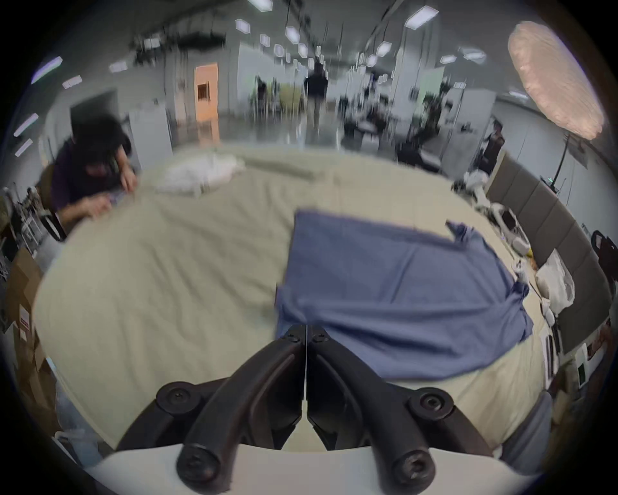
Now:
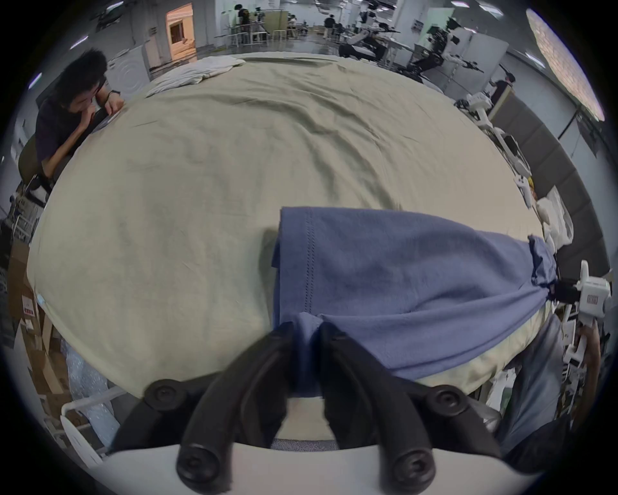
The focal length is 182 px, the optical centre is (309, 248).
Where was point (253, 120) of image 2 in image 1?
[236, 290]
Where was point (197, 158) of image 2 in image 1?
[188, 332]
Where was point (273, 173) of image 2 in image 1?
hidden
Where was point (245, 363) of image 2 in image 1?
on the gripper
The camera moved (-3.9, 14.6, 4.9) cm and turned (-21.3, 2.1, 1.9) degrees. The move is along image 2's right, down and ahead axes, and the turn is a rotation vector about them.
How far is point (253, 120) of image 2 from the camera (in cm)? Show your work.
Match in image 1: (236, 290)
Lens distortion: too large to triangulate
Estimated depth ≈ 20.2 cm
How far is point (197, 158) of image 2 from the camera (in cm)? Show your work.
Match in image 1: (188, 332)
Lens distortion: too large to triangulate
Estimated depth ≈ 16.7 cm
